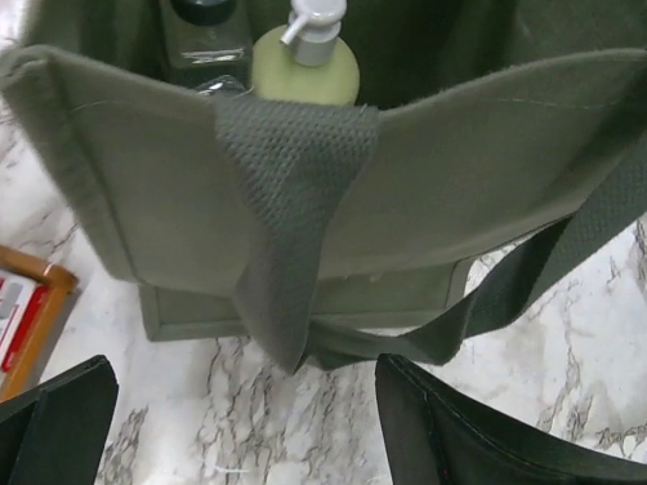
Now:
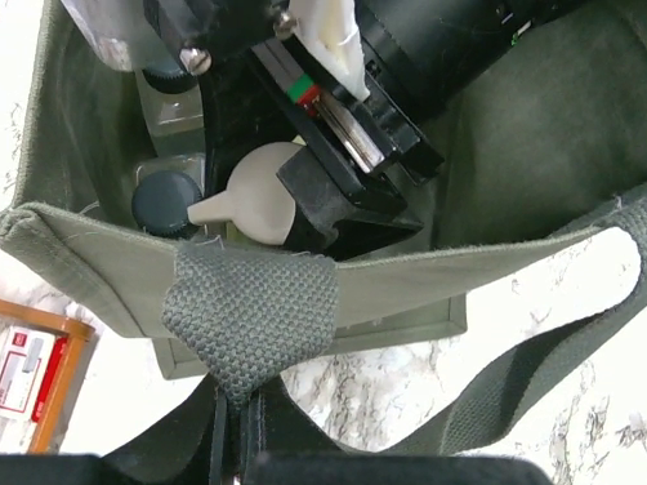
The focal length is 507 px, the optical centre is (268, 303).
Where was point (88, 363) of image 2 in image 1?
[66, 318]
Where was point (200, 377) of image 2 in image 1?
[186, 342]
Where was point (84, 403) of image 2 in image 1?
[59, 358]
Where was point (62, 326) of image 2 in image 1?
[45, 272]
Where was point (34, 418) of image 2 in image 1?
[3, 368]
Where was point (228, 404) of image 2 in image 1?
on the gripper
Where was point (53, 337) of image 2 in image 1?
[33, 284]
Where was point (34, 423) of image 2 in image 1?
[3, 373]
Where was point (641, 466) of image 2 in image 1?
hidden
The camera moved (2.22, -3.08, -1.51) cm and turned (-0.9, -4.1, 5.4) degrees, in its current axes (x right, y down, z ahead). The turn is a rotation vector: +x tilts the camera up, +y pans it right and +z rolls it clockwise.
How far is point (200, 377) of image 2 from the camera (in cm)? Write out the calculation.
Same point in image 1: (186, 342)
Lens distortion: small
Without the rotation = (186, 342) rotated by (0.9, 4.1, -5.4) degrees = (226, 339)
Parallax in y = 339 - 377 = -38 px
Pixels from centre = 339 - 303 = 36 px
Depth = (focal length * move down - pixels from centre * move ahead) / parallax = (507 * (-3.08) - 36 * (-1.51)) / (-38) = (-1561.56 - (-54.36)) / (-38) = -1507.2 / (-38) = 39.7 cm
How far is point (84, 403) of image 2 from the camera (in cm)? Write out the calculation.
Same point in image 1: (59, 358)
Lens distortion: small
Without the rotation = (59, 358) rotated by (0.9, 4.1, -5.4) degrees = (106, 366)
Parallax in y = 366 - 403 = -37 px
Pixels from centre = 366 - 303 = 63 px
Depth = (focal length * move down - pixels from centre * move ahead) / parallax = (507 * (-3.08) - 63 * (-1.51)) / (-37) = (-1561.56 - (-95.13)) / (-37) = -1466.43 / (-37) = 39.6 cm
